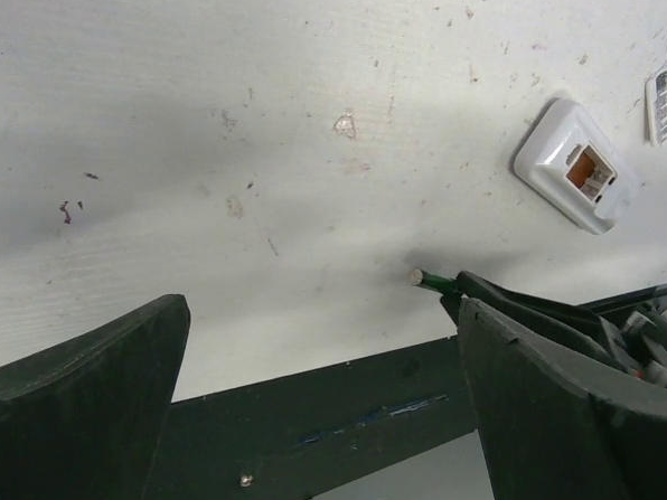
**Are the camera and the surface at (x=614, y=1) separated by more than 10 centimetres?**
yes

**Say whether the surface at (x=215, y=431) is located less than 20 centimetres from the camera that shot this.**
no

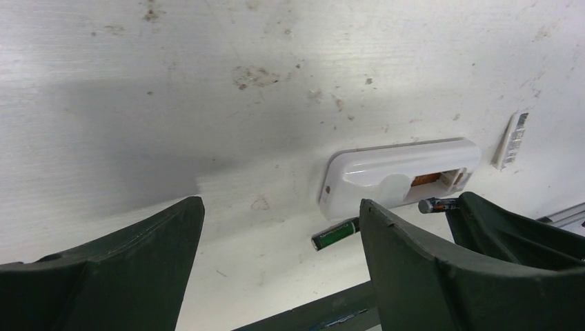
**Are the camera and the surface at (x=492, y=19) separated by more than 40 centimetres?**
no

**Say whether the surface at (x=103, y=287) is located less than 11 centimetres from the camera that shot this.**
yes

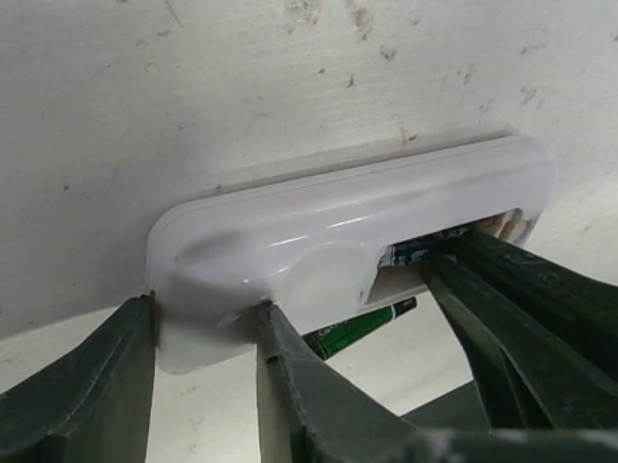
**Are the camera and the surface at (x=30, y=436) separated by more than 4 centimetres?**
yes

**Say whether the surface at (x=184, y=380) is located less than 10 centimetres from the camera that shot this.**
no

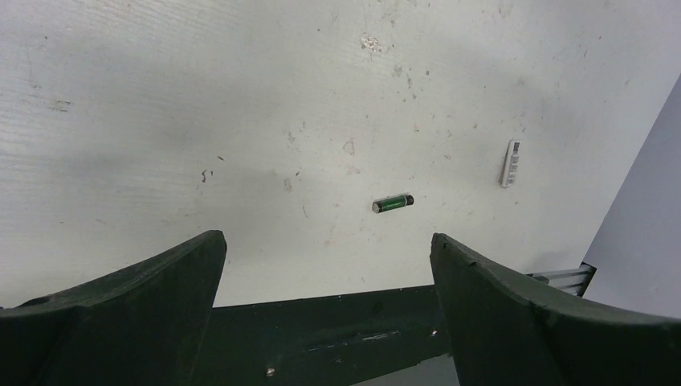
**Are the camera and the surface at (x=42, y=202) separated by more than 9 centimetres?**
yes

**Say whether the surface at (x=440, y=127) is located less than 40 centimetres from the camera that shot this.**
yes

